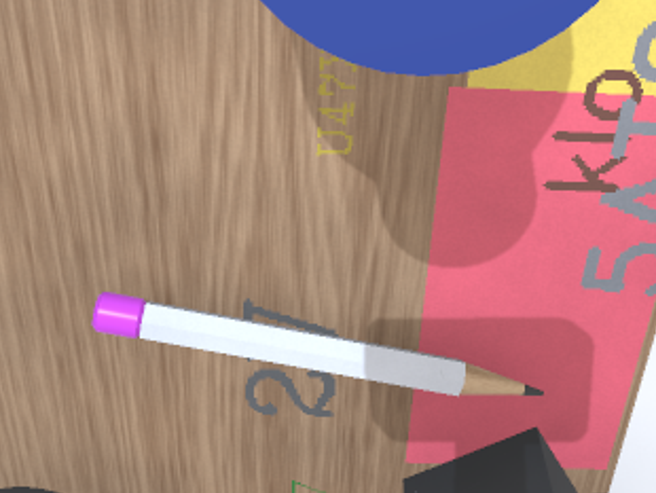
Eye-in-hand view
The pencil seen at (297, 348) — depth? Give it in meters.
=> The depth is 0.215 meters.
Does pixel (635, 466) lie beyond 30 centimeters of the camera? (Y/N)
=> N
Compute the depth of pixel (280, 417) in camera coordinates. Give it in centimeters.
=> Looks like 23.9 centimeters.
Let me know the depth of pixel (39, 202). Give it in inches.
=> It's 8.1 inches away.
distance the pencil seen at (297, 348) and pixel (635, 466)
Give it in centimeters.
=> Close to 10.4 centimeters.
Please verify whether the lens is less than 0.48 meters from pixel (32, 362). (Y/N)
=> Y
